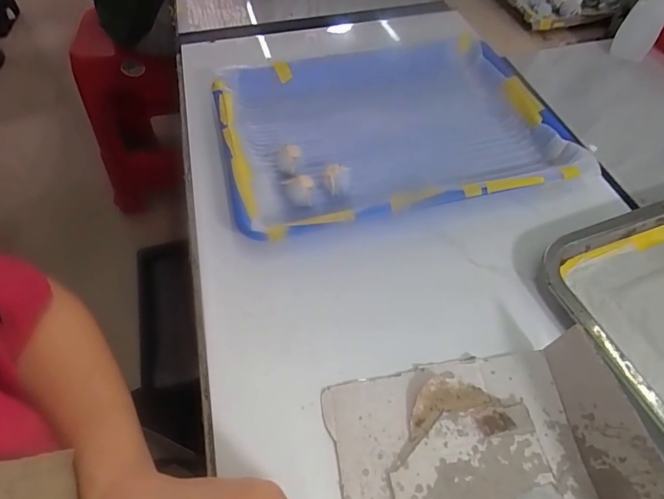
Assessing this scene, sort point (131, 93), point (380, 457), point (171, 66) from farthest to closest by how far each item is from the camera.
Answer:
point (131, 93)
point (171, 66)
point (380, 457)

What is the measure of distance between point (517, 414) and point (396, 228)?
0.172 meters

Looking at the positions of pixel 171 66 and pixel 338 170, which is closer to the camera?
pixel 338 170

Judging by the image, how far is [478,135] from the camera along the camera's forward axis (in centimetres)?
46.9

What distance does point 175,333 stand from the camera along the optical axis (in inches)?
49.29

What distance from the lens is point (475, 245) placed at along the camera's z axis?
1.218ft

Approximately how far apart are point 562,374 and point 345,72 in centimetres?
36.7

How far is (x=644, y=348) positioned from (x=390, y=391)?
0.198m

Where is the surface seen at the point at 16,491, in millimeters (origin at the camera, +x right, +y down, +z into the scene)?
(-134, 103, 182)

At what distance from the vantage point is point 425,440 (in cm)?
27.9

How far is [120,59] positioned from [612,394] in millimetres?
1266

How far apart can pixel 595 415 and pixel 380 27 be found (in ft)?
1.978

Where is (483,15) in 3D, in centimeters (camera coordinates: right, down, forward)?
(25.8, -39.8, 72.8)

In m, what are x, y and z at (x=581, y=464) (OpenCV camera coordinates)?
(0.160, 0.138, 0.274)

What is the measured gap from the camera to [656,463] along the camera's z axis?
0.762 feet

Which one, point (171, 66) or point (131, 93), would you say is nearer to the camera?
point (171, 66)

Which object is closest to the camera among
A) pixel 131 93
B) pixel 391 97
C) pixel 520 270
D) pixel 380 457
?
pixel 380 457

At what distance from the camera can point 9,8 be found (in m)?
2.067

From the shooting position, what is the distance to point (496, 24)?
71.5cm

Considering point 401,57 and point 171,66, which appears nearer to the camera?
point 401,57

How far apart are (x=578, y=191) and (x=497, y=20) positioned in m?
0.456

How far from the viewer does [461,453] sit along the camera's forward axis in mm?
276

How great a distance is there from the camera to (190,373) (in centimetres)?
127.4
